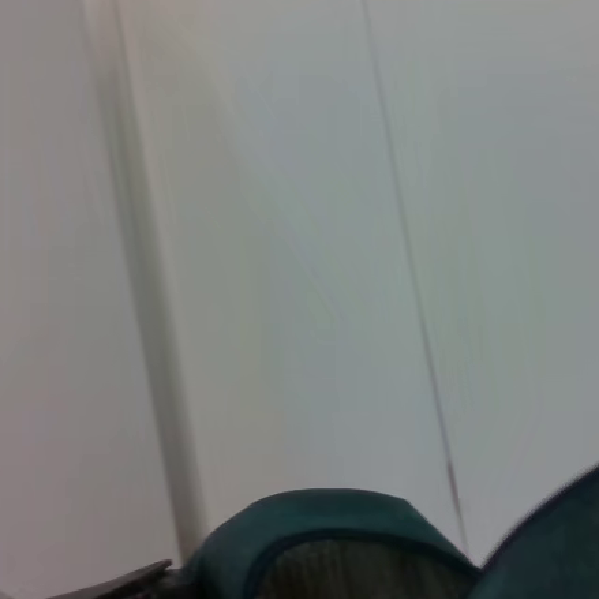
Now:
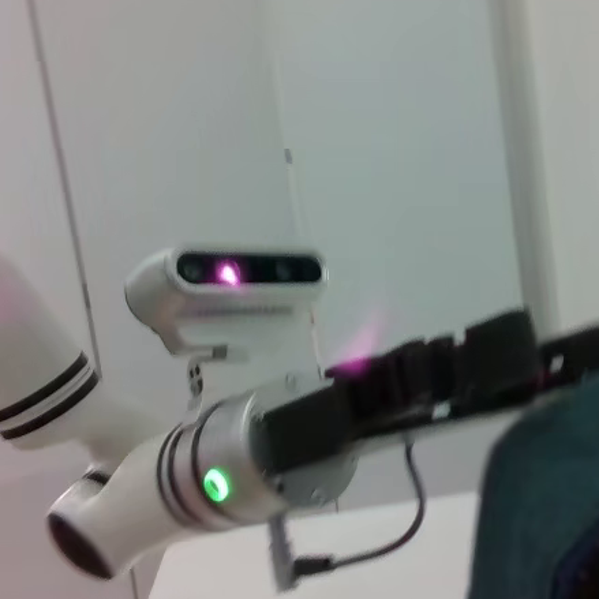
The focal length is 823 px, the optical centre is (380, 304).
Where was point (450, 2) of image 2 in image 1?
[73, 195]
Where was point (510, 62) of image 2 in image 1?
[137, 248]
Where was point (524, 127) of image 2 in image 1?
[154, 307]
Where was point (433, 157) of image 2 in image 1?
[63, 339]
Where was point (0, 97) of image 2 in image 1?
out of view
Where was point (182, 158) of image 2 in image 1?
out of view
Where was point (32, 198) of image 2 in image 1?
out of view
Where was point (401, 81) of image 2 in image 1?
[26, 267]
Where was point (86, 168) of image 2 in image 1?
out of view
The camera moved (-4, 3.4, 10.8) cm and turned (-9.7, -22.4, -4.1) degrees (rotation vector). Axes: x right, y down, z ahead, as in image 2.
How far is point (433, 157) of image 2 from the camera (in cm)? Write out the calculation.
Match in image 1: (63, 339)
Lens distortion: small
Without the rotation = (63, 339) rotated by (9.7, 22.4, 4.1) degrees = (402, 189)
Shift in y = 189 − 157 = 32 px
Pixels from centre = 189 − 304 = -115 px
Depth = (focal length × move down − pixels from centre × move ahead) ÷ shift = (823 × 3.4 − (-115) × 10.8) ÷ 32 = (2798.2 − (-1242)) ÷ 32 = 4040.2 ÷ 32 = 126.3 cm
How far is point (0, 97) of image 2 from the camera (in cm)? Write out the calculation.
Match in image 1: out of view, so can't triangulate
Depth ≈ 127.1 cm
